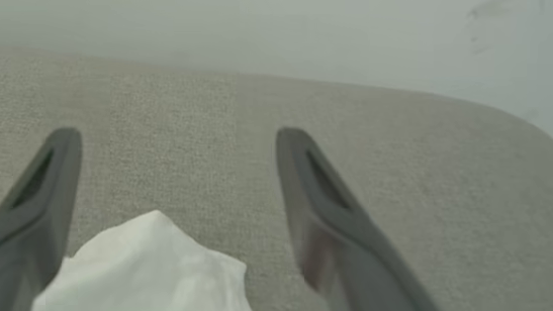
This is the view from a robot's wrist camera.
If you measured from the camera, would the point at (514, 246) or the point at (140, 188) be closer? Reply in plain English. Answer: Comparing the point at (514, 246) with the point at (140, 188), the nearer to the camera is the point at (140, 188).
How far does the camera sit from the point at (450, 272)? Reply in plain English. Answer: The camera is separated from the point at (450, 272) by 29.0 cm.
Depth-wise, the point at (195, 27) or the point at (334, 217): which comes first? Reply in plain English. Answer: In the depth comparison of the point at (195, 27) and the point at (334, 217), the closer one is the point at (334, 217).
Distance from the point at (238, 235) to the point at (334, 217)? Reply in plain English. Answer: Taking depth into account, the point at (334, 217) and the point at (238, 235) are 18.8 cm apart.
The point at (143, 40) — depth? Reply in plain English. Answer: From the viewpoint of this photo, the point at (143, 40) is 57.6 cm away.
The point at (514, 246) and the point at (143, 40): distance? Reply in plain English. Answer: The Euclidean distance from the point at (514, 246) to the point at (143, 40) measures 43.4 cm.
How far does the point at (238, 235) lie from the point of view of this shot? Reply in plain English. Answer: The camera depth at the point at (238, 235) is 26.9 cm.
